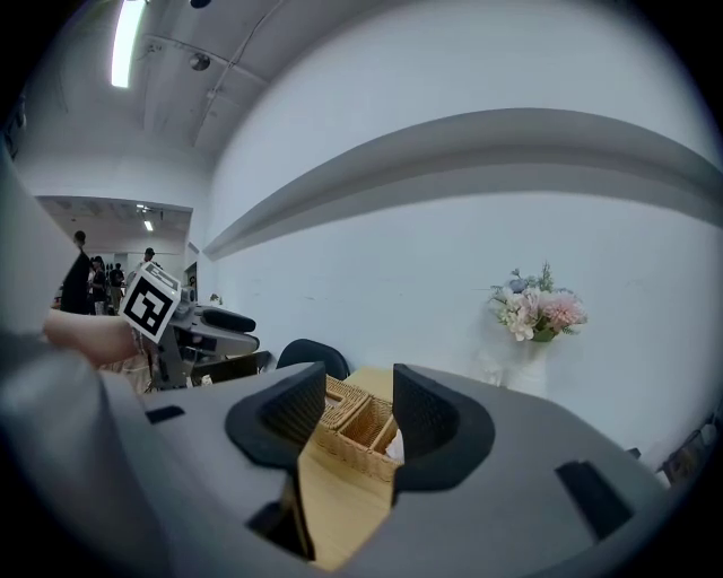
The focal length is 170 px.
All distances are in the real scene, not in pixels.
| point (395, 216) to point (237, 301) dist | 158.4 centimeters |
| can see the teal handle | no |
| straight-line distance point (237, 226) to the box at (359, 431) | 149.8 centimeters |
